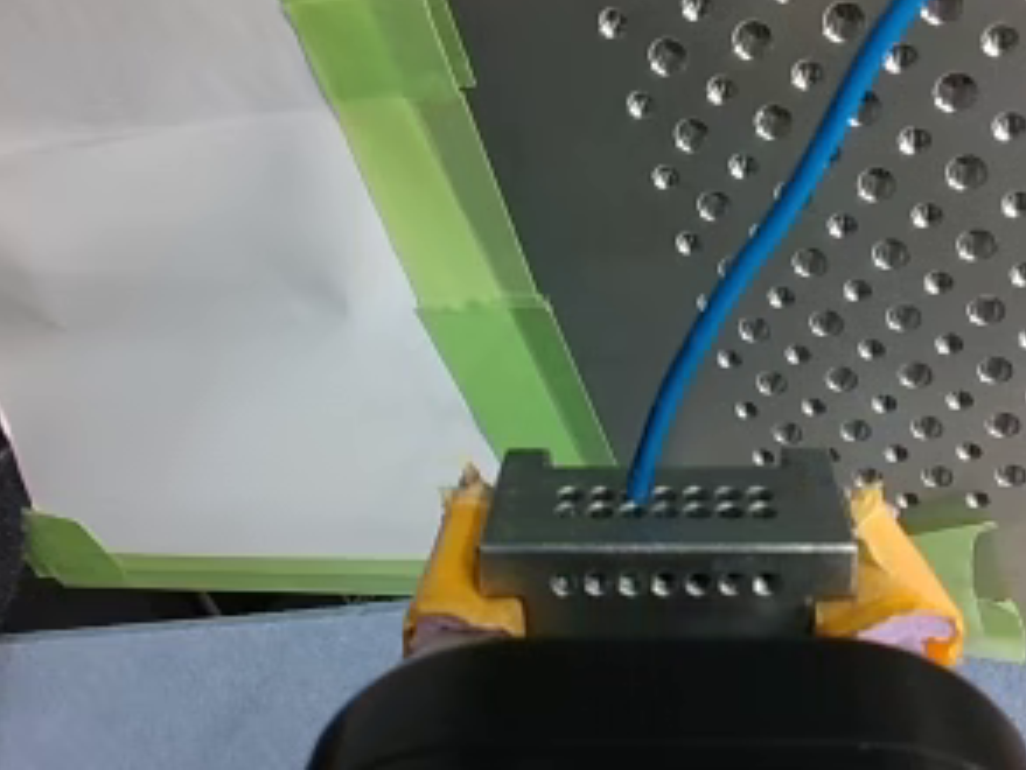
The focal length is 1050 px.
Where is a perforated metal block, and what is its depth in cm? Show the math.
Pixel: (709, 561)
Opposite edges: (481, 544), (852, 544)
Size in pixels = 852 - 481 = 371 px
True size ≈ 3.8 cm
Depth = focal length * true size / size in pixels = 1050 * 3.8 / 371 = 10.8 cm
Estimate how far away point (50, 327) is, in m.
0.393
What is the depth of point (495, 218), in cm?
28.9
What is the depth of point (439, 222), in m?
0.295
